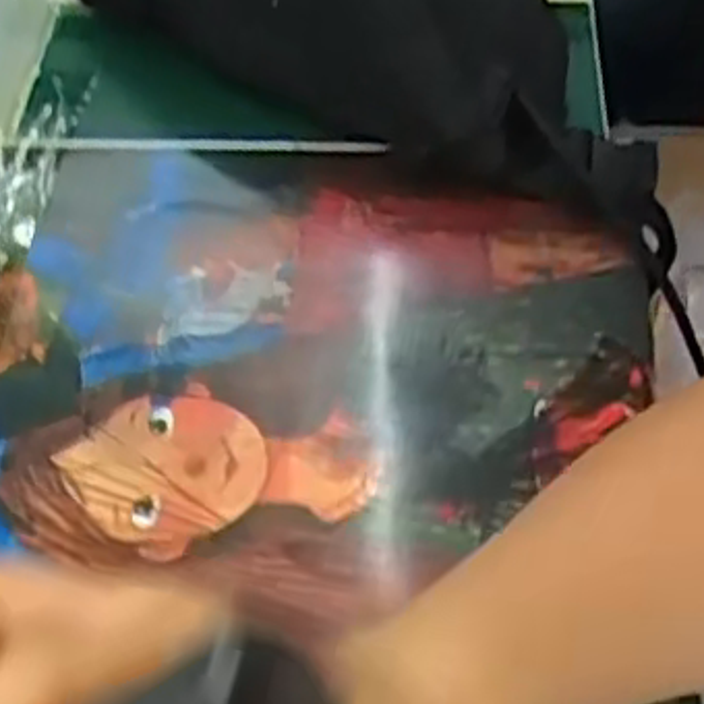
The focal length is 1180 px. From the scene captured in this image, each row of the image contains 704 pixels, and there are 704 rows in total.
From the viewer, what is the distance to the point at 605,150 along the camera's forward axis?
0.559m

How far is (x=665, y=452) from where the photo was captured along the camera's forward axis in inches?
14.15

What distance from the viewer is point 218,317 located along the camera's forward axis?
0.513 m

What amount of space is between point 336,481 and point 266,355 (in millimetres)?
72

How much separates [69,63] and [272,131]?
0.425 ft

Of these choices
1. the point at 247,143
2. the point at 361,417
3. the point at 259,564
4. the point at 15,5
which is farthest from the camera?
the point at 15,5

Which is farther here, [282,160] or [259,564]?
[282,160]

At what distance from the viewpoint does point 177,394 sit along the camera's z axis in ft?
1.581

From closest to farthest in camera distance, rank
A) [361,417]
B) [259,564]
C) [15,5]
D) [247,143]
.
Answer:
[259,564]
[361,417]
[247,143]
[15,5]

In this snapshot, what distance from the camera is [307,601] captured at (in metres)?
0.418

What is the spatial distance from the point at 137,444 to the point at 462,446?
0.423ft

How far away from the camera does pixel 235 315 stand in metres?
0.513

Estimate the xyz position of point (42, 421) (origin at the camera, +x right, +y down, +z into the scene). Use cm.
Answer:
(-12.7, 2.8, 47.8)

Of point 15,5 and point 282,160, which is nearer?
point 282,160

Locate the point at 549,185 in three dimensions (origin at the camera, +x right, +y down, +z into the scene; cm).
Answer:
(9.0, -7.5, 54.6)

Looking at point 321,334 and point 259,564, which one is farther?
point 321,334

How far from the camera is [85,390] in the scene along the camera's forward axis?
0.488 metres

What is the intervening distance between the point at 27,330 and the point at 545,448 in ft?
0.751

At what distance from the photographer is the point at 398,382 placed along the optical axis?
485 millimetres

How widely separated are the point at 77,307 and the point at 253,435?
0.119 metres

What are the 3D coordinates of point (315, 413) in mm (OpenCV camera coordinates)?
(-15, 25, 473)

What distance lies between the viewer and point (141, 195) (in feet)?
1.916

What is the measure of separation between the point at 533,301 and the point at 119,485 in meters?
0.191
